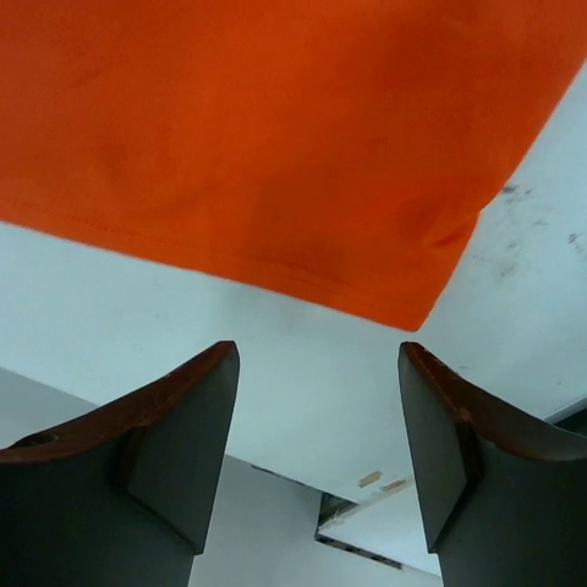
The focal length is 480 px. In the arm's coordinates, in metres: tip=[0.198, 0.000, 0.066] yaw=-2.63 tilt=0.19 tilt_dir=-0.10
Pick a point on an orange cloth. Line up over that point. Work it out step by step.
Orange cloth: at (313, 152)
Spot straight below the gripper: (342, 241)
Error right in the image ≈ -0.011 m
Error up in the image ≈ 0.038 m
Image right, in the arm's axes = (cos(yaw), sin(yaw)) = (cos(-2.63), sin(-2.63)) = (-0.872, -0.490)
Image up, in the arm's axes = (-sin(yaw), cos(yaw)) = (0.490, -0.872)
Move = error right × image right + error up × image up = -0.011 × (-0.872, -0.490) + 0.038 × (0.490, -0.872) = (0.028, -0.028) m
Target = tip + move = (0.198, 0.000) + (0.028, -0.028) = (0.226, -0.028) m
Distance to move = √(0.028² + (-0.028)²) = 0.040 m
Lined up already (within 0.02 m)? 0.040 ≥ 0.02, so no
